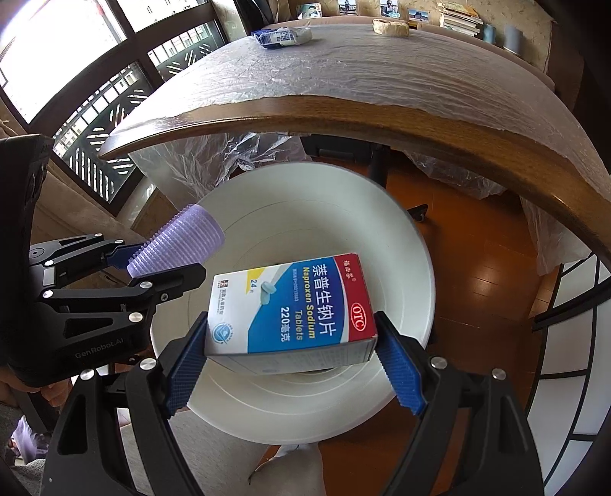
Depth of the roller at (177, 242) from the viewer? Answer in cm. Roughly 14.5cm from the viewpoint.
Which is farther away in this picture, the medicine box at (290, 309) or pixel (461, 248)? Pixel (461, 248), by depth.
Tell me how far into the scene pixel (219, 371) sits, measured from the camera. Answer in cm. The camera is 23.7cm from pixel (219, 371).
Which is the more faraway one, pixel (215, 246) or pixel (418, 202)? Pixel (418, 202) is farther.
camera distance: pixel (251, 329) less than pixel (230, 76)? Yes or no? Yes
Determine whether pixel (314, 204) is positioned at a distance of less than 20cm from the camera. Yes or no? No
